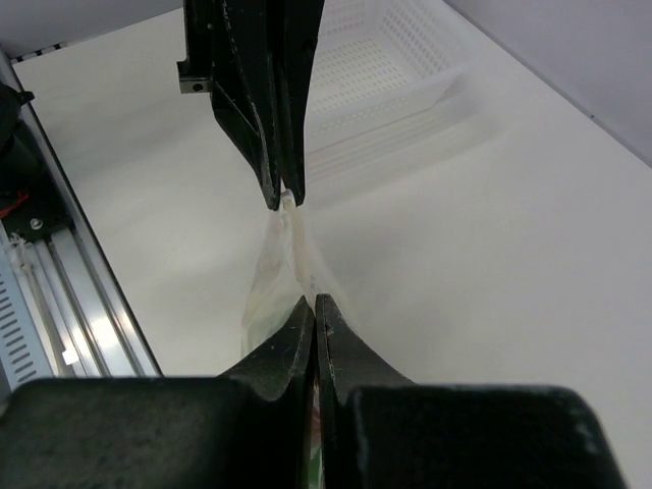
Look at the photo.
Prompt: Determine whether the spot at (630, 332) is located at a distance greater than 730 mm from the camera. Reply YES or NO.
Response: NO

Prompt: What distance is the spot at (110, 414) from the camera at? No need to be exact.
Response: 3 cm

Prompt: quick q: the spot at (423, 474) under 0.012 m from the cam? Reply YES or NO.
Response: NO

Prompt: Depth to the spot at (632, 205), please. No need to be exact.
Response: 54 cm

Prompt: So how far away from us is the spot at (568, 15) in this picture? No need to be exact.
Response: 59 cm

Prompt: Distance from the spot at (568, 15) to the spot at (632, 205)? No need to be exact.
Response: 30 cm

